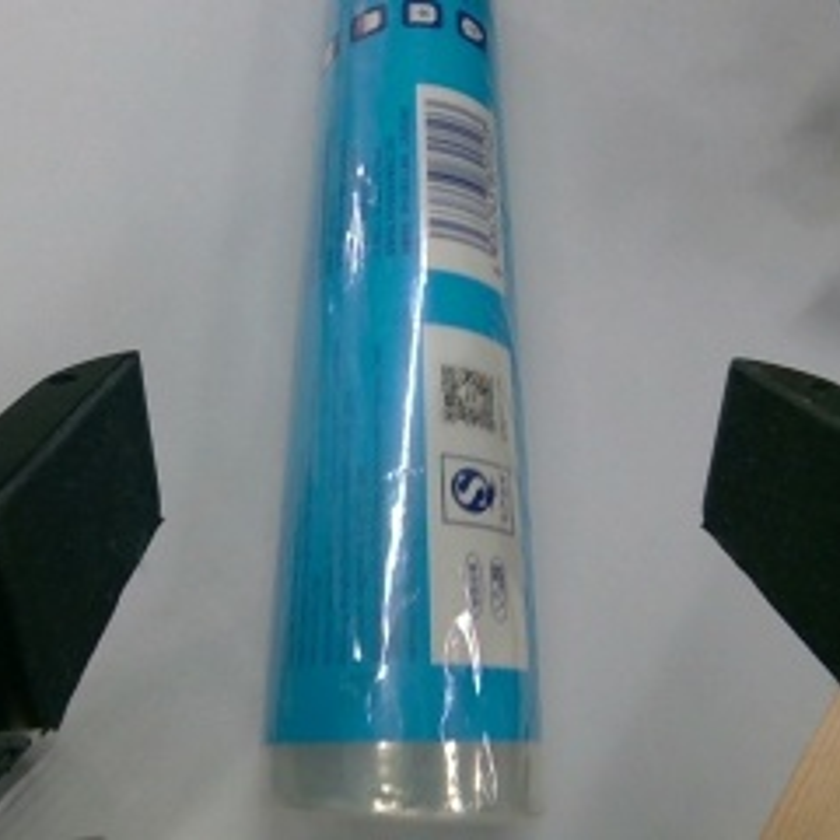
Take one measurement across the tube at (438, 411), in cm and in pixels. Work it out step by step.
Physical size ≈ 5.3 cm
Edges: (295, 411), (519, 411)
Size in the image = 519 - 295 = 224 px
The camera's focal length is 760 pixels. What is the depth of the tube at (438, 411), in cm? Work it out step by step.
Depth = focal length × physical size / size in the image = 760 × 5.3 / 224 = 18.0 cm
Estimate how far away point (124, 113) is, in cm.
27.3
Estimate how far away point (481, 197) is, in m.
0.198
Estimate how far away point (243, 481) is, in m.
0.219
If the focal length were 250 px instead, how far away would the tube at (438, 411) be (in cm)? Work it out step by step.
Depth = focal length × physical size / size in the image = 250 × 5.3 / 224 = 5.9 cm
